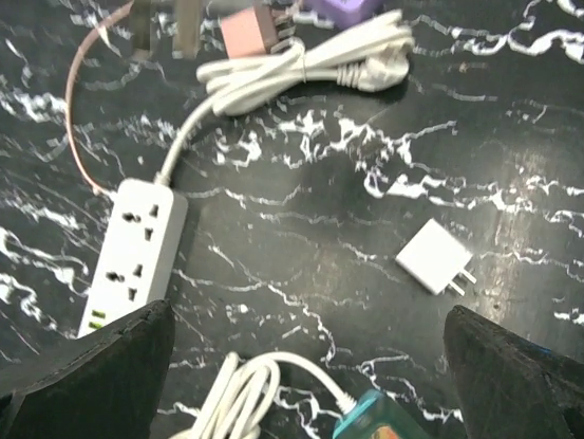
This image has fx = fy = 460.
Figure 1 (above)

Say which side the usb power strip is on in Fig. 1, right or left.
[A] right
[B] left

B

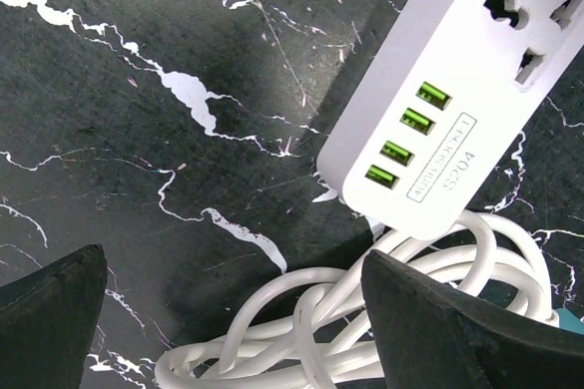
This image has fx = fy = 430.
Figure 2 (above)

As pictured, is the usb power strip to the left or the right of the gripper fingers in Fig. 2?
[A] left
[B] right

B

